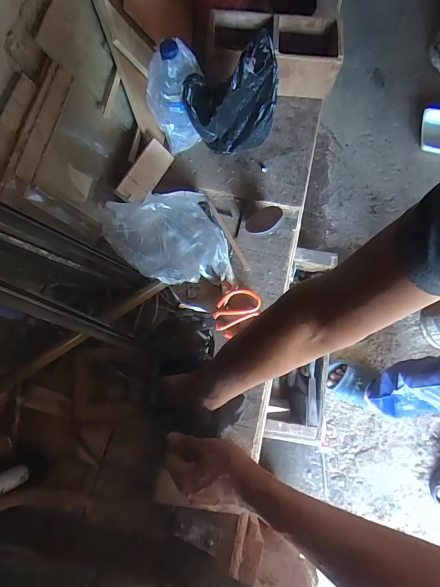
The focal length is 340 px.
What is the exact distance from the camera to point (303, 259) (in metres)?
0.98

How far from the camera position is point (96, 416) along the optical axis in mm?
609

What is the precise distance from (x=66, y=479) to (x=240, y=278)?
0.48 m

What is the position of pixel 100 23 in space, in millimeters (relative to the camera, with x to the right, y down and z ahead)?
(-234, -529, 673)

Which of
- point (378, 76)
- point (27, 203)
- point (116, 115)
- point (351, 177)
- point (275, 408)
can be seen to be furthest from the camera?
point (378, 76)

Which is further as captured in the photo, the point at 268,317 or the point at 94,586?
the point at 94,586

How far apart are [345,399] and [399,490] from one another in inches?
11.88

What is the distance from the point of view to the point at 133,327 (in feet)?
2.14

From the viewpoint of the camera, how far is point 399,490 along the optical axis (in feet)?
3.43

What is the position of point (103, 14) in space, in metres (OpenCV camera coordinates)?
(-0.223, -0.534, 0.657)

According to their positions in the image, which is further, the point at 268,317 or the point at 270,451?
the point at 270,451

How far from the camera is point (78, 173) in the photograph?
1.00m

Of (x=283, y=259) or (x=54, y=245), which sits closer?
(x=54, y=245)

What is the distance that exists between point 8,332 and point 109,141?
1.597 ft

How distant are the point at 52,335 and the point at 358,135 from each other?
1.30 m

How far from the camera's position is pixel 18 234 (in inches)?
15.05

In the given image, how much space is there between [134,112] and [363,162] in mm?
944

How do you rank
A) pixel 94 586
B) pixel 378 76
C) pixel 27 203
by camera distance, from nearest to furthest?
pixel 94 586 → pixel 27 203 → pixel 378 76

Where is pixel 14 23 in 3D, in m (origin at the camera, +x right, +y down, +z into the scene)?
(-0.336, -0.440, 0.560)

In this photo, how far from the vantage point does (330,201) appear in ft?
4.16

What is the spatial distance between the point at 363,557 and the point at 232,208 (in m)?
0.62

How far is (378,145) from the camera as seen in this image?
132.1 cm

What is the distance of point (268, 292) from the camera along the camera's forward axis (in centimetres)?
70.6
